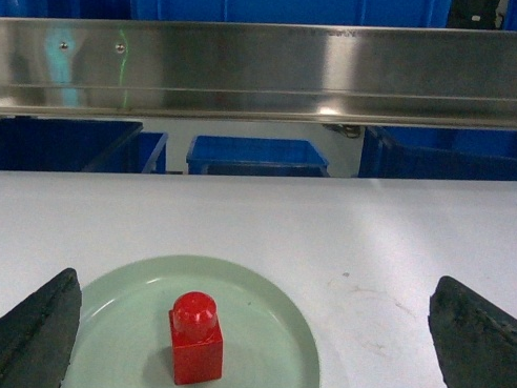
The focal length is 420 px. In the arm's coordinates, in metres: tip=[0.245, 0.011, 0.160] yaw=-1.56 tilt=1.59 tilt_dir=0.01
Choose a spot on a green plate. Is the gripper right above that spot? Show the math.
Green plate: pixel (278, 332)
Where the gripper would land: below the picture
Error right in the picture ≈ 0.038 m
Error up in the picture ≈ 0.138 m
Picture right, in the arm's axes = (cos(yaw), sin(yaw)) = (cos(-1.56), sin(-1.56)) = (0.011, -1.000)
Picture up, in the arm's axes = (-sin(yaw), cos(yaw)) = (1.000, 0.011)
Move = error right × picture right + error up × picture up = 0.038 × (0.011, -1.000) + 0.138 × (1.000, 0.011) = (0.138, -0.036) m
New position = tip + move = (0.245, 0.011) + (0.138, -0.036) = (0.383, -0.025) m
Distance to move = √(0.138² + (-0.036)²) = 0.143 m
Lined up (within 0.02 m)? 0.143 ≥ 0.02, so no
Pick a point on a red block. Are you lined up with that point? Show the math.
Red block: pixel (194, 337)
Where the gripper would land: below the picture
Error right in the picture ≈ -0.020 m
Error up in the picture ≈ 0.098 m
Picture right, in the arm's axes = (cos(yaw), sin(yaw)) = (cos(-1.56), sin(-1.56)) = (0.011, -1.000)
Picture up, in the arm's axes = (-sin(yaw), cos(yaw)) = (1.000, 0.011)
Move = error right × picture right + error up × picture up = -0.020 × (0.011, -1.000) + 0.098 × (1.000, 0.011) = (0.098, 0.021) m
New position = tip + move = (0.245, 0.011) + (0.098, 0.021) = (0.343, 0.032) m
Distance to move = √(0.098² + 0.021²) = 0.100 m
Lined up (within 0.02 m)? 0.100 ≥ 0.02, so no
